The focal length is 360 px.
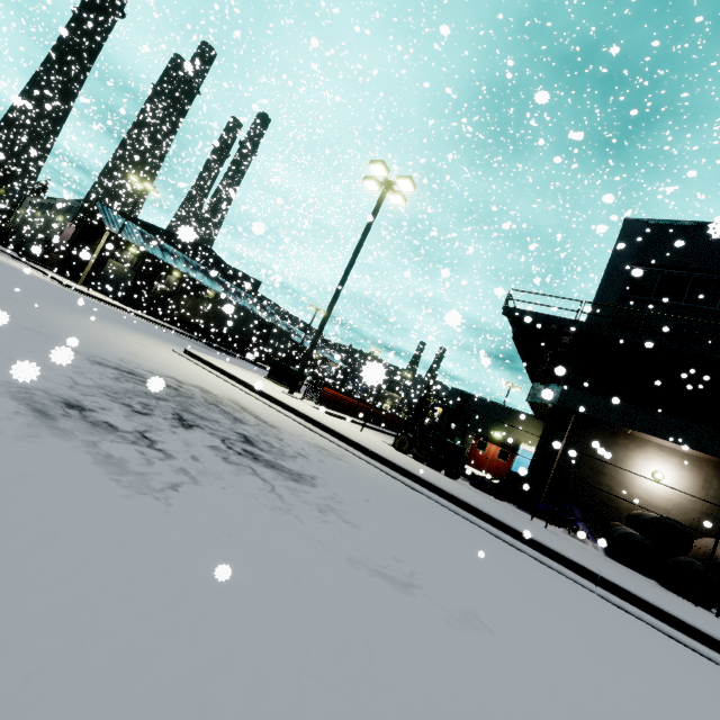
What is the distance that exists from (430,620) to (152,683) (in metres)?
2.00

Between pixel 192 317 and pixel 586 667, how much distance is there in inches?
1469

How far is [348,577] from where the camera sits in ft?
9.09

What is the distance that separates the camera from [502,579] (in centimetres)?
439

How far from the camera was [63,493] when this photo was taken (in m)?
2.25

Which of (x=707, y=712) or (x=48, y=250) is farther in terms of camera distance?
(x=48, y=250)

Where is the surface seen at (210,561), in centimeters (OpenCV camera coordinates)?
(-92, 125, 223)

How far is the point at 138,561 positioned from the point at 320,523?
6.22 ft

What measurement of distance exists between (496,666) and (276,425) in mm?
6214

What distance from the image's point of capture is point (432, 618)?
2740 mm

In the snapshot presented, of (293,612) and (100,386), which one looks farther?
(100,386)

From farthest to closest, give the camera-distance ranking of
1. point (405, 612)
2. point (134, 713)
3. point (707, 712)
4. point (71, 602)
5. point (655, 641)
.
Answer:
point (655, 641), point (707, 712), point (405, 612), point (71, 602), point (134, 713)

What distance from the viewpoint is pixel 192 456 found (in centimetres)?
383

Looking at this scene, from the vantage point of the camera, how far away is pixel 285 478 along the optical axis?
14.7ft

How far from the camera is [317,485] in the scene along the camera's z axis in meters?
4.86

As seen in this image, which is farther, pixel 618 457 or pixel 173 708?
pixel 618 457

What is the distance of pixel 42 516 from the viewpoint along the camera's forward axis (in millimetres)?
1968

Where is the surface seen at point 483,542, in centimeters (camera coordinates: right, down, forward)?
(199, 296, 582)

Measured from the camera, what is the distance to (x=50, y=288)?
17641mm

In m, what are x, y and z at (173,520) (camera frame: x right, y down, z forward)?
(-1.30, 1.12, 2.51)

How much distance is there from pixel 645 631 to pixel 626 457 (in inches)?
509

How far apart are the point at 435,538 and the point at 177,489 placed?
3473mm

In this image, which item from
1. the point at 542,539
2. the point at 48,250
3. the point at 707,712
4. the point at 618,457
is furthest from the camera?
the point at 48,250
